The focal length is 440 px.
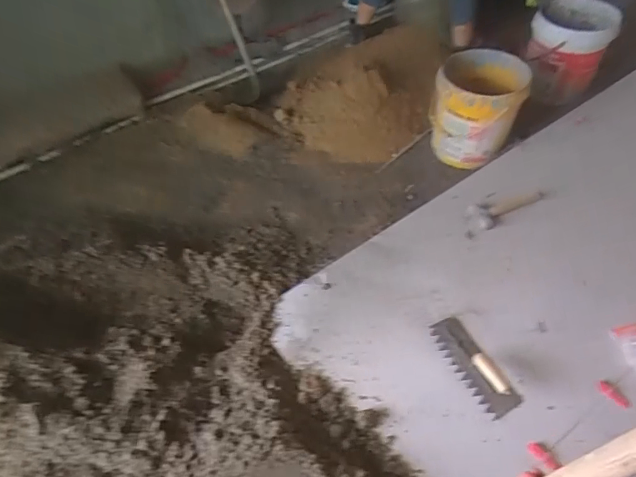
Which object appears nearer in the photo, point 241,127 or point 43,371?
point 43,371

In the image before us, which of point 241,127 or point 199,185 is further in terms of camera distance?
point 241,127

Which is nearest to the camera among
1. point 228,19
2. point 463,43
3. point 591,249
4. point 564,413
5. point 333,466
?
point 333,466

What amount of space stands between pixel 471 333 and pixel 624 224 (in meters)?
0.760

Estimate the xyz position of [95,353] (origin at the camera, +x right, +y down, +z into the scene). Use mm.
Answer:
(-565, 293, 1116)

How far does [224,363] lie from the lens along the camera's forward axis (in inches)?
47.13

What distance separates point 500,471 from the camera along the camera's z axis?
3.378 ft

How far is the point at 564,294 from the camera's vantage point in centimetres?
132.1

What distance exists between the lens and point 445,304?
4.276 ft

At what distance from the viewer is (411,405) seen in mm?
1132

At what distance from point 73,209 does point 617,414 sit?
198.0 centimetres

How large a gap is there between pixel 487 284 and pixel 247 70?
1553 millimetres

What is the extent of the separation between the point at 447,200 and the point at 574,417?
0.796 metres

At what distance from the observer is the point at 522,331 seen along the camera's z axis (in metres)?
1.252

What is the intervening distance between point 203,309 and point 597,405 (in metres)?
1.090

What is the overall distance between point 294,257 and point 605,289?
3.167 ft

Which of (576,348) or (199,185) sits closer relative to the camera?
(576,348)

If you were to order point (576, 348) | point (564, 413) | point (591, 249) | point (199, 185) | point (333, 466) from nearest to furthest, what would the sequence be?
point (333, 466)
point (564, 413)
point (576, 348)
point (591, 249)
point (199, 185)

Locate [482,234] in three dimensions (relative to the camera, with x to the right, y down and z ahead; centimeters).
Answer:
(54.7, -1.4, 145.9)

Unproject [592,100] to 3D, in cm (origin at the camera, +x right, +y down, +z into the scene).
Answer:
(117.2, -59.0, 187.9)

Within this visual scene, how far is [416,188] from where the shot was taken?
1733 millimetres

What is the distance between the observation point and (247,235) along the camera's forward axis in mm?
1548

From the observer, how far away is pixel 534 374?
1169 mm
